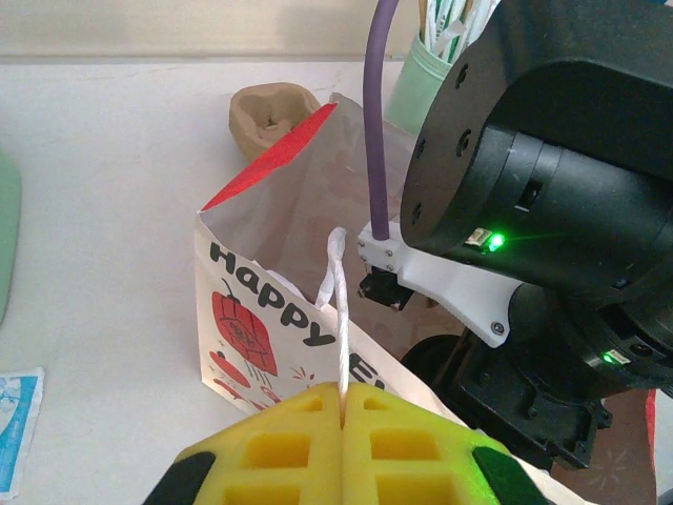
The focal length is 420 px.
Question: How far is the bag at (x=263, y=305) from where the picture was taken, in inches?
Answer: 7.0 inches

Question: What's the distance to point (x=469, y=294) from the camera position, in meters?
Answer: 0.183 meters

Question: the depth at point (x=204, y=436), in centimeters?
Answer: 35.7 centimeters

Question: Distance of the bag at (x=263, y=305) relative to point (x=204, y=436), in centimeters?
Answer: 24.0 centimeters

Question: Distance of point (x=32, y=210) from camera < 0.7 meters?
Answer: yes

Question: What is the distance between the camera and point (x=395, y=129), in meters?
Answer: 0.227 meters

